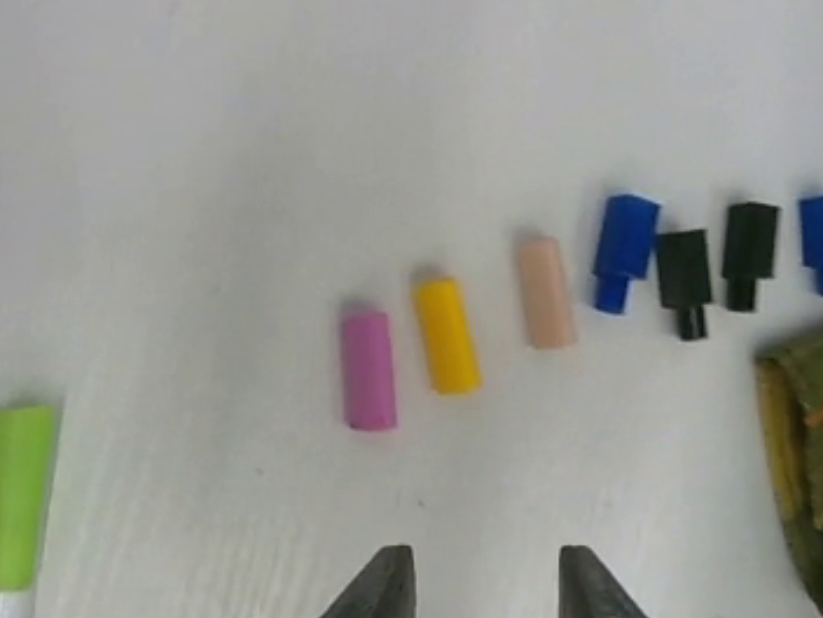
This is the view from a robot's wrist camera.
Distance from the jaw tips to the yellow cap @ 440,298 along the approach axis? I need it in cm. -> 10
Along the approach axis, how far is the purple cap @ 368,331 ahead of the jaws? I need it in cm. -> 9
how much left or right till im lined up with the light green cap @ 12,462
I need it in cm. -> left: 10
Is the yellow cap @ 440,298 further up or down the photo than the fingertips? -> Up.
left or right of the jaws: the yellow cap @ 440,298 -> left
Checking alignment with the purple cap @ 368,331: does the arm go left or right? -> left
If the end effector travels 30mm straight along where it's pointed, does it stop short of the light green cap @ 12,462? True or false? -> True.
